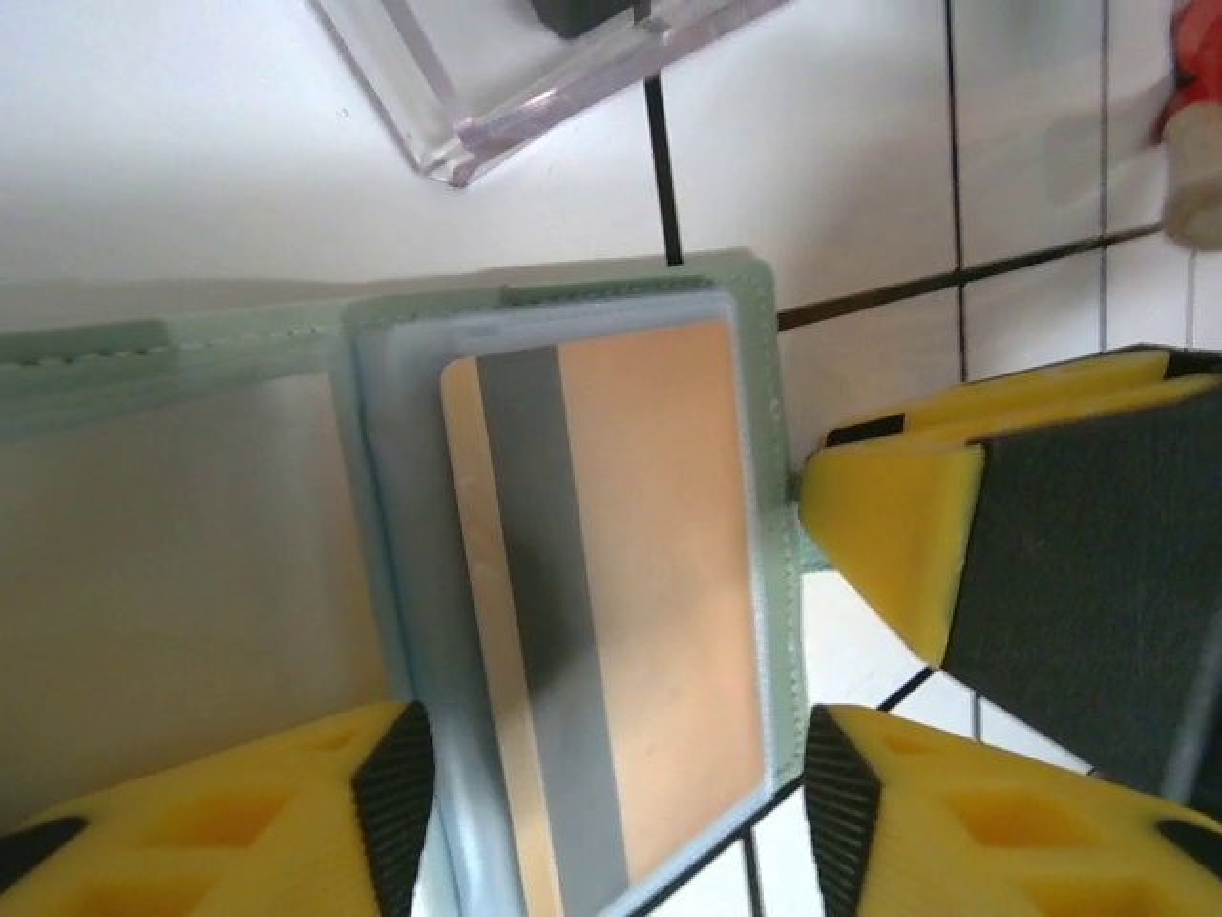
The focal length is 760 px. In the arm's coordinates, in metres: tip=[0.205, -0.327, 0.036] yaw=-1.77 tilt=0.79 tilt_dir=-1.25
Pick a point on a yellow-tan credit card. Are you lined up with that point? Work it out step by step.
Yellow-tan credit card: pixel (650, 612)
Where the gripper would land if it went straight down: (544, 699)
Offset right in the image ≈ 0.021 m
Offset up in the image ≈ 0.008 m
Image right, in the arm's axes = (cos(yaw), sin(yaw)) = (cos(-1.77), sin(-1.77)) = (-0.198, -0.980)
Image up, in the arm's axes = (-sin(yaw), cos(yaw)) = (0.980, -0.198)
Move = offset right × image right + offset up × image up = 0.021 × (-0.198, -0.980) + 0.008 × (0.980, -0.198) = (0.004, -0.022) m
New position = tip + move = (0.205, -0.327) + (0.004, -0.022) = (0.209, -0.349) m
Length of the move = √(0.004² + (-0.022)²) = 0.022 m
Lined up (within 0.02 m)? 0.022 ≥ 0.02, so no
